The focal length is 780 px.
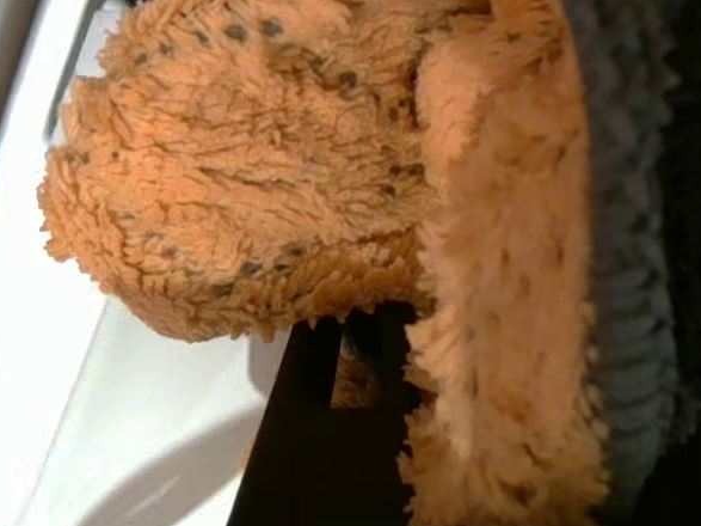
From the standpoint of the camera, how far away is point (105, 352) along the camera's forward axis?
165 mm

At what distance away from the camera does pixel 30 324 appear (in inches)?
6.51

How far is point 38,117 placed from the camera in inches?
5.85

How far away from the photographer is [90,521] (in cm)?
18.2

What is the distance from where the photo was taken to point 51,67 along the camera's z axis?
0.475ft

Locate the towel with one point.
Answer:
(368,165)

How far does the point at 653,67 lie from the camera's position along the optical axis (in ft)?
0.201

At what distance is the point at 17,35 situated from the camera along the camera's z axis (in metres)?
0.144

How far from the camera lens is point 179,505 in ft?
0.579
